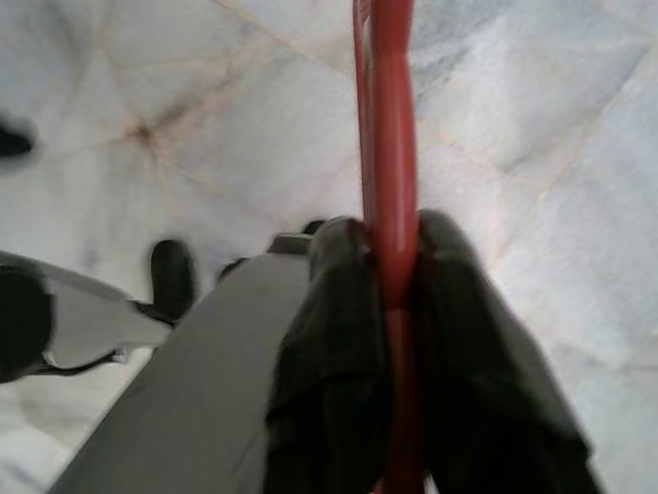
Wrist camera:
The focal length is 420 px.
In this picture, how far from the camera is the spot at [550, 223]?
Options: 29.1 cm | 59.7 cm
59.7 cm
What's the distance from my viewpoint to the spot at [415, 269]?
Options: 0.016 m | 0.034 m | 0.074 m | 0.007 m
0.074 m
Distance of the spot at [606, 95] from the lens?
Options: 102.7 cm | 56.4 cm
56.4 cm
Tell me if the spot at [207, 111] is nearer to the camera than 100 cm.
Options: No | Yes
Yes
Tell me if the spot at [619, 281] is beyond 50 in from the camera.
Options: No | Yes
No
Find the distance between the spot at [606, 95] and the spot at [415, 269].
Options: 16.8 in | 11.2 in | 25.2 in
25.2 in
